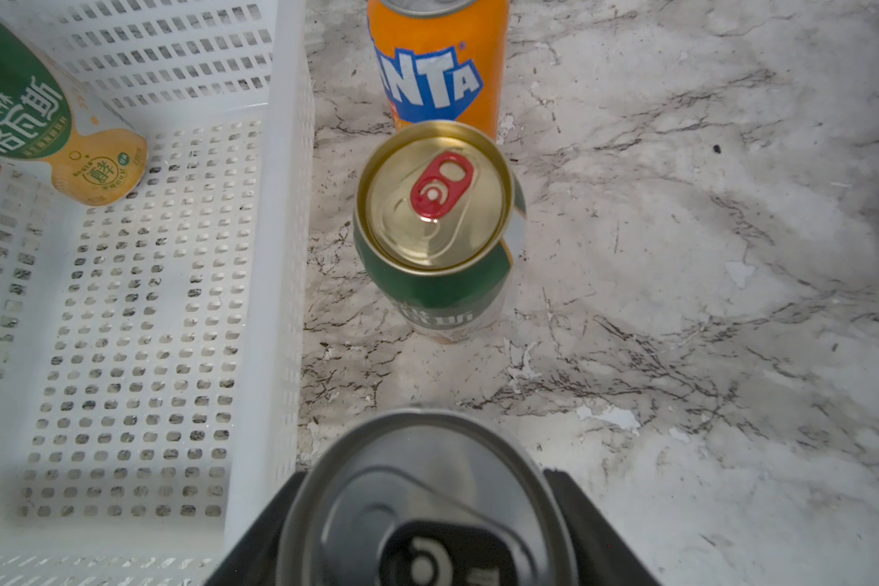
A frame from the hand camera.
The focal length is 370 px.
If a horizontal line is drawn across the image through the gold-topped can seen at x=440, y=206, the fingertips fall below it.
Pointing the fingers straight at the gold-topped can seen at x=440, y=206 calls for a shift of 0.6 cm to the right and 5.6 cm up.
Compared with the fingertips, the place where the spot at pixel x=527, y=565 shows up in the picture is lower.
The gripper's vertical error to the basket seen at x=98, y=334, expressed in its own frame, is 5.1 cm down.
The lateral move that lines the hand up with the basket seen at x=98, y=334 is 22.2 cm to the left.
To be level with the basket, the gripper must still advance 14.6 cm.
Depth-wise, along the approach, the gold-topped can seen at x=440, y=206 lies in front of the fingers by 5.9 cm.
